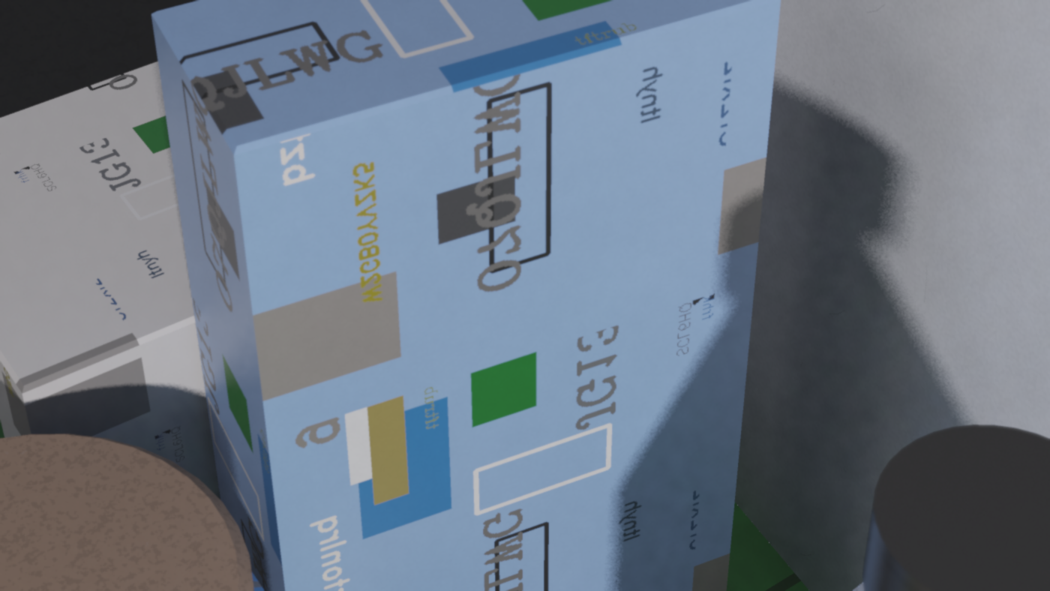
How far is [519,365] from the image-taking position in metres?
0.36

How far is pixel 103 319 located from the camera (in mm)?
380

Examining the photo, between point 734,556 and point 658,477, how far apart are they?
9.2 centimetres

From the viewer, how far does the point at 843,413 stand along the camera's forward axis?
438mm

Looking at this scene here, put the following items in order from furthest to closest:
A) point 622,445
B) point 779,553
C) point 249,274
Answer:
point 779,553 > point 622,445 > point 249,274

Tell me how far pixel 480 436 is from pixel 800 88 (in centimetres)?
9.3

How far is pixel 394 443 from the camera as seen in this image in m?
0.36

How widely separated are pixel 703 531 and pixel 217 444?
3.65 inches

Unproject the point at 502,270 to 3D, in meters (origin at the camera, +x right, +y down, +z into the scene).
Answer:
(-0.003, -0.004, 0.349)

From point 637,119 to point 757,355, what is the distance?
0.13 m

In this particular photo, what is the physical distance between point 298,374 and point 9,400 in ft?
0.21

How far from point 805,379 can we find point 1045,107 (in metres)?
0.12

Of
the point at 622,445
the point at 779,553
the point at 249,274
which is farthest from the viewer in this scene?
the point at 779,553

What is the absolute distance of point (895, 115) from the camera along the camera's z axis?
384 mm

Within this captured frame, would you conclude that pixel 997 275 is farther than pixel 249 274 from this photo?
Yes

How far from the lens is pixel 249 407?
356mm

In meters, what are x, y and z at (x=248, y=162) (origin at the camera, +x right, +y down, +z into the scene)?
(-0.039, -0.019, 0.312)

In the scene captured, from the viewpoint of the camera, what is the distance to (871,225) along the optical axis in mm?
404

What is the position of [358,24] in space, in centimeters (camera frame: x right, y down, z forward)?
(-2.5, -4.1, 33.2)

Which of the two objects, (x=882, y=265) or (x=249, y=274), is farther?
(x=882, y=265)

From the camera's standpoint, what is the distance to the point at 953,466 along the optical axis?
0.27m

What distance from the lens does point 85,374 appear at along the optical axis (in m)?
0.37
